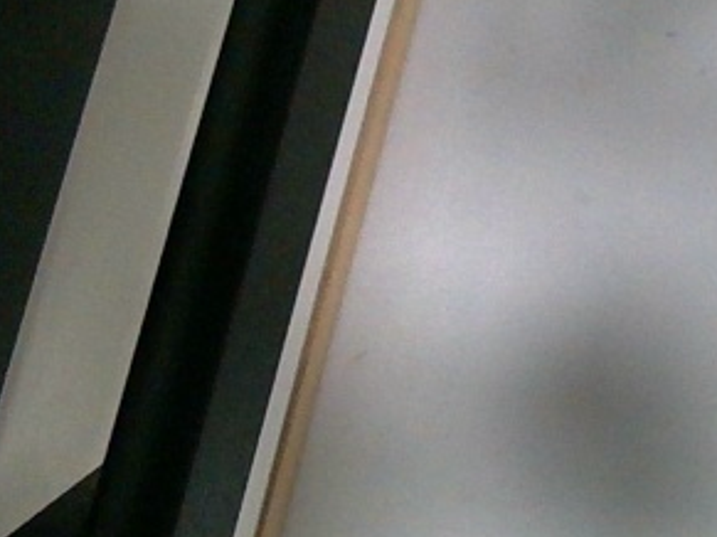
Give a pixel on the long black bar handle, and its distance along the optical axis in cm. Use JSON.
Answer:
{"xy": [240, 296], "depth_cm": 7.3}

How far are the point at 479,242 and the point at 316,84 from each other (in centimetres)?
16.4

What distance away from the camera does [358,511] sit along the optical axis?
238 millimetres

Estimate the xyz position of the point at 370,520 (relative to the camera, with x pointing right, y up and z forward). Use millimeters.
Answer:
(3, -60, 237)

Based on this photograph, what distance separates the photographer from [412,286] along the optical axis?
24.1 cm

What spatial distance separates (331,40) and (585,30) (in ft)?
0.57

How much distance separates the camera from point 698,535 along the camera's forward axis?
0.699 ft

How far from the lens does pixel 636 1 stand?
234 mm

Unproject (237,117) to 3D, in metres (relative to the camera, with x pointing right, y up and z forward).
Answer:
(-0.009, 0.011, 0.072)

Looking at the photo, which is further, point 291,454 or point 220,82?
point 291,454

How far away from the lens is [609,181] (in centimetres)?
23.0

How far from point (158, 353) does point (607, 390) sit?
16.9 centimetres

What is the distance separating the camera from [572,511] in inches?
8.76

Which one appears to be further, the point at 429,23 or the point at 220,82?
the point at 429,23

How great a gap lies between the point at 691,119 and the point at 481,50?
0.178 ft

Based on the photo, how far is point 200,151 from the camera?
0.07 m

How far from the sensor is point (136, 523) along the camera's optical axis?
0.07m
